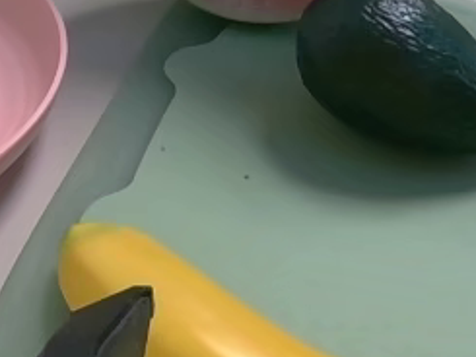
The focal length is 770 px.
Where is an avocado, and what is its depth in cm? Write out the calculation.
Location: (391, 63)
Edges: (356, 130), (461, 26)
Span in pixels = √((461 − 356)² + (130 − 26)²) = 148 px
Real span ≈ 5.5 cm
Distance from the camera = focal length × real span ÷ span in pixels = 770 × 5.5 ÷ 148 = 28.6 cm
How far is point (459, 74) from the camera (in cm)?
27.9
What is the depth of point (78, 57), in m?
0.317
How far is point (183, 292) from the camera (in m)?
0.196
